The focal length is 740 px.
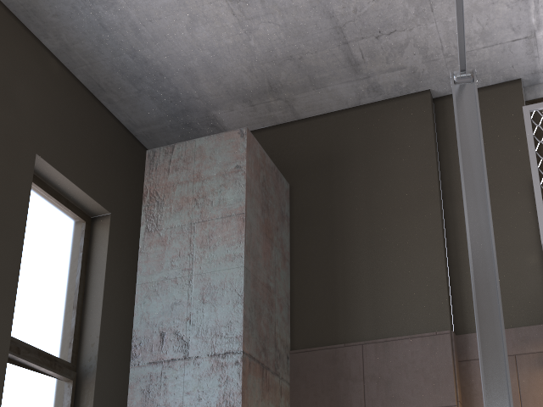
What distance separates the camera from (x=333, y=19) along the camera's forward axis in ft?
17.3

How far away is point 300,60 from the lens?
5642 millimetres

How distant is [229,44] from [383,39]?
109 centimetres

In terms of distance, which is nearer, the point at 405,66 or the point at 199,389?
the point at 199,389

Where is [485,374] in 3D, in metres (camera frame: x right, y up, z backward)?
(0.48, -0.38, -1.62)

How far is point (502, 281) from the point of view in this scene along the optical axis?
504cm

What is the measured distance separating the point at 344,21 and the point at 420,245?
1614 millimetres

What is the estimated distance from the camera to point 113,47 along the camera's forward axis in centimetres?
557

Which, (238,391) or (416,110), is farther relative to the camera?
(416,110)

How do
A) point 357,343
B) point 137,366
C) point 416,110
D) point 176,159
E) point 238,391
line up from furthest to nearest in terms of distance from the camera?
point 416,110 → point 176,159 → point 357,343 → point 137,366 → point 238,391

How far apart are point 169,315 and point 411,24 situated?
2.58 meters

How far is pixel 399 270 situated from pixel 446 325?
0.55 metres

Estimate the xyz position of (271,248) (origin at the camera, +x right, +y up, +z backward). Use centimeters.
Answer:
(0, -32, -531)

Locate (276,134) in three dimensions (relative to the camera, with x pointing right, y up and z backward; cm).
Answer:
(4, 55, -626)

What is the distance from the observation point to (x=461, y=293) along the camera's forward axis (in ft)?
16.8

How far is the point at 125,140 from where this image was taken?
6327mm

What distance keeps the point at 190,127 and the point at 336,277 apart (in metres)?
1.88

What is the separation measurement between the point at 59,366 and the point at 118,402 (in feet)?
1.83

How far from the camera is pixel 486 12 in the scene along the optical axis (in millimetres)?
5193

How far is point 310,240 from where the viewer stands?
5.65 m

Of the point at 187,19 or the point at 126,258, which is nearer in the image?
the point at 187,19

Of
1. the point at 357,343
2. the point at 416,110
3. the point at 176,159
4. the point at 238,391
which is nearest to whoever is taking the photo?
the point at 238,391

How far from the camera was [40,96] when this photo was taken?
5.36 meters
